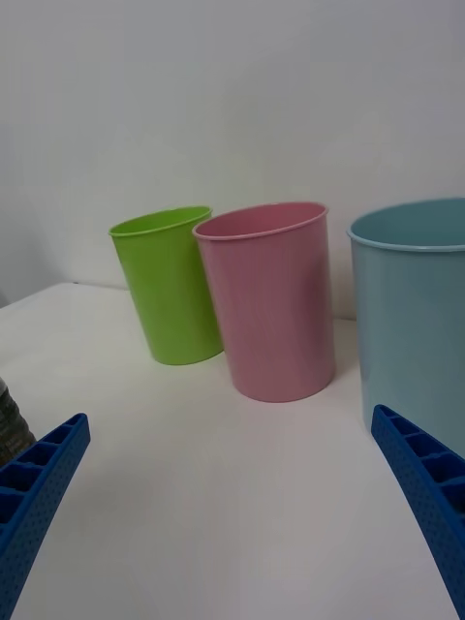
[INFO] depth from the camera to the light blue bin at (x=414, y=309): 29.6 cm
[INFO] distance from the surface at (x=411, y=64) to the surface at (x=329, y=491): 49.8 cm
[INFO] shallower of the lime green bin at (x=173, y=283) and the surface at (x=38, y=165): The lime green bin at (x=173, y=283)
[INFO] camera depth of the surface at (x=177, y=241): 53.0 cm
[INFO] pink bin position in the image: (x=273, y=301)
